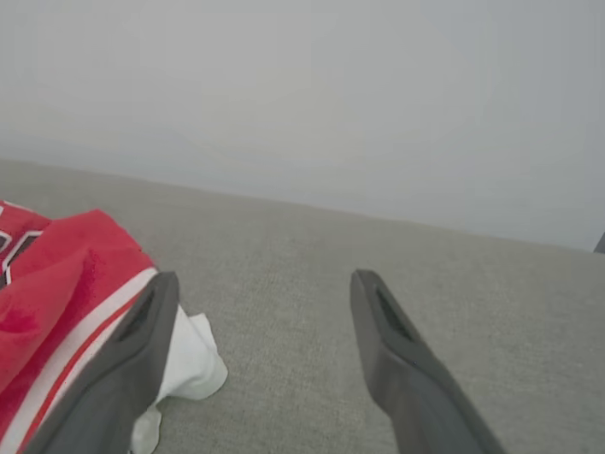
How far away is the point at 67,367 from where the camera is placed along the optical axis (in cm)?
19.0

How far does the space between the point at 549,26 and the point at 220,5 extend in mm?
328

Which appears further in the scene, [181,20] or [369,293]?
[181,20]

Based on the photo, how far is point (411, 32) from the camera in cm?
43.5

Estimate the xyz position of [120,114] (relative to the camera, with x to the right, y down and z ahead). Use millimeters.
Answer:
(-244, -151, 535)

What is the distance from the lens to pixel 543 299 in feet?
1.046

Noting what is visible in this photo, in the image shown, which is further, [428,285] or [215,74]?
[215,74]

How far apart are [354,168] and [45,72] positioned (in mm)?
423

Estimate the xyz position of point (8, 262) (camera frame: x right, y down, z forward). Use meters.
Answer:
(-0.170, 0.021, 0.225)

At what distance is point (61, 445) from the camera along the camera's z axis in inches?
2.44

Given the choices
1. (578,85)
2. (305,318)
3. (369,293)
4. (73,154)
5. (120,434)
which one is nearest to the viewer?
(120,434)

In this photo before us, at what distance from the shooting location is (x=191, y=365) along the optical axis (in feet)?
0.698

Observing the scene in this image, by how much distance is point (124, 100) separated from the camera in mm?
523

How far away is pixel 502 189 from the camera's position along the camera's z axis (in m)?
0.529

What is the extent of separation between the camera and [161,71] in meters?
0.493

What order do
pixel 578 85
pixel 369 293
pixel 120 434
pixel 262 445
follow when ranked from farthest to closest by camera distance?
1. pixel 578 85
2. pixel 262 445
3. pixel 369 293
4. pixel 120 434

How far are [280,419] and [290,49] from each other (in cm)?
37.9

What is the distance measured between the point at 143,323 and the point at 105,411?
0.069ft

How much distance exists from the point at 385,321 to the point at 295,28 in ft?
1.398

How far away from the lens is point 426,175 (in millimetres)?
532

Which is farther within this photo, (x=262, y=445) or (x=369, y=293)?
(x=262, y=445)

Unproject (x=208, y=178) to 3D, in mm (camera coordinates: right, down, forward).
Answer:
(-133, -68, 577)

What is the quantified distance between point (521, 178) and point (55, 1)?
23.17 inches
